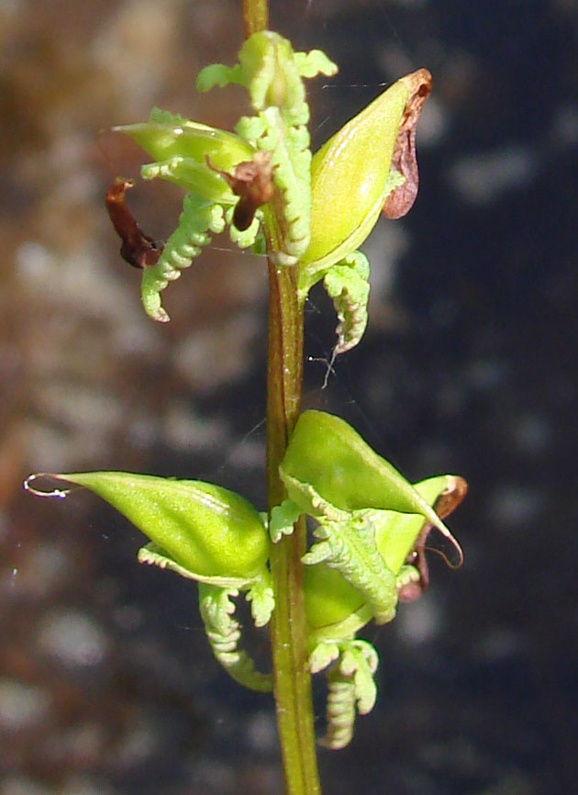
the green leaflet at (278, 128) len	11 mm.
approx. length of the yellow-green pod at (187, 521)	14 mm.
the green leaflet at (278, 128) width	3 mm.
